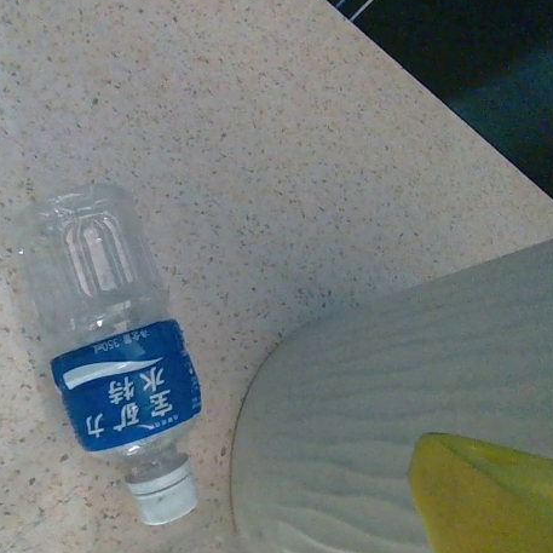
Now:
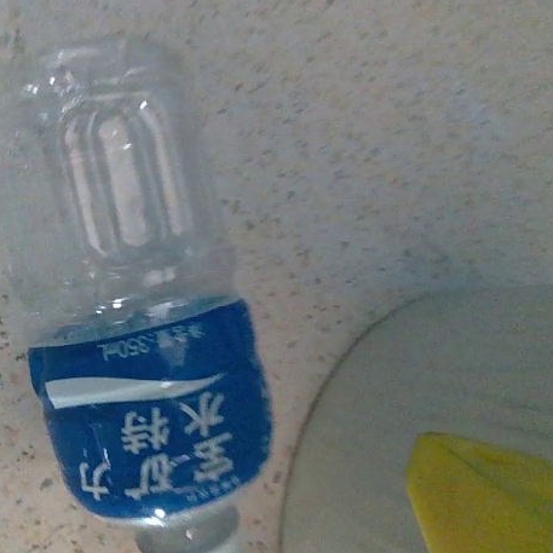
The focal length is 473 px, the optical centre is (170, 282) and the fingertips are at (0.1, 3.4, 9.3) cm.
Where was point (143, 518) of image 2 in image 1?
[124, 445]
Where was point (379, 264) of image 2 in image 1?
[280, 300]
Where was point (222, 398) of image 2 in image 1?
[163, 370]
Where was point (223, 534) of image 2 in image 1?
[177, 462]
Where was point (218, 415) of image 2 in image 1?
[161, 379]
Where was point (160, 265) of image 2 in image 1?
[121, 300]
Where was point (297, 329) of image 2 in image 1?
[225, 348]
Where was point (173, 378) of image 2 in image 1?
[134, 360]
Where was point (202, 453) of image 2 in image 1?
[154, 400]
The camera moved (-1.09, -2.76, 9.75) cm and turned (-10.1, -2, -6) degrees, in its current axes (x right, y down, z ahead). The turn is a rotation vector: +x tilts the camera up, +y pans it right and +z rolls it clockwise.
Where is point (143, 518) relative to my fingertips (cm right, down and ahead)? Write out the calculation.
In image 1: (124, 445)
Lens distortion: small
Without the rotation = (124, 445) rotated by (10.1, 2, 6) degrees = (130, 351)
Shift in y = 351 - 518 = -167 px
Pixels from centre = 351 - 282 = 69 px
Depth = (focal length * move down - pixels from centre * move ahead) / shift = (473 * (-2.76) - 69 * 9.75) / (-167) = (-1305.48 - 672.75) / (-167) = -1978.23 / (-167) = 11.8 cm
Right of the camera = (x - centre x) * depth / focal length = (143 - 170) * 11.8 / 473 = -0.7 cm
Down from the camera = (y - centre y) * depth / focal length = (518 - 282) * 11.8 / 473 = 5.9 cm
From the fingertips = (right, down, depth) - fingertips = (-0.7, 5.9, 11.8) - (0.1, 3.4, 9.3) = (-0.8, 2.5, 2.5) cm
Between the fingers? no
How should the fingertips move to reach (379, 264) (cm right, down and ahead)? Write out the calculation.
In image 1: (280, 300)
Lens distortion: small
Without the rotation = (280, 300) rotated by (10.1, 2, 6) degrees = (300, 229)
Shift in x = 300 - 379 = -79 px
Pixels from centre = 300 - 170 = 130 px
Depth = (focal length * move right - pixels from centre * move ahead) / shift = (473 * (-1.09) - 130 * 9.75) / (-79) = (-515.57 - 1267.5) / (-79) = -1783.07 / (-79) = 22.6 cm
Right of the camera = (x - centre x) * depth / focal length = (379 - 170) * 22.6 / 473 = 10.0 cm
Down from the camera = (y - centre y) * depth / focal length = (264 - 282) * 22.6 / 473 = -0.9 cm
From the fingertips = (right, down, depth) - fingertips = (10.0, -0.9, 22.6) - (0.1, 3.4, 9.3) = (9.9, -4.3, 13.3) cm
Between the fingers? no
